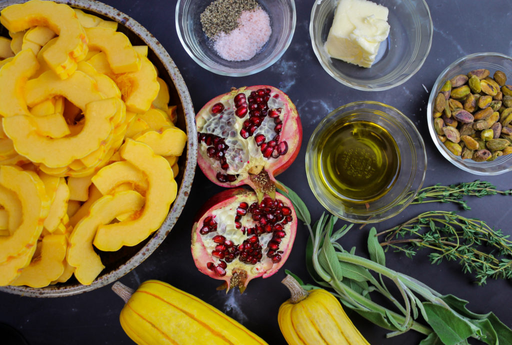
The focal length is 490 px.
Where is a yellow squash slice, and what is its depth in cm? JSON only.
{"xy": [66, 144], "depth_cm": 31.4}
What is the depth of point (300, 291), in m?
0.396
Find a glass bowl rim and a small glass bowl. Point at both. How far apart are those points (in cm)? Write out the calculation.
Glass bowl rim: at (402, 194), depth: about 41.0 cm
Small glass bowl: at (401, 180), depth: about 41.7 cm
Gap across the image: about 1.1 cm
Depth gap = 41.7 - 41.0 = 0.7 cm
Straight-line distance = sqrt(gap across the image^2 + depth gap^2) = sqrt(1.1^2 + 0.7^2) = 1.3 cm
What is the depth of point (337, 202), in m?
0.417
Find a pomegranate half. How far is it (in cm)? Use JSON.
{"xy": [248, 137], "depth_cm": 37.8}
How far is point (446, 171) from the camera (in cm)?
43.2
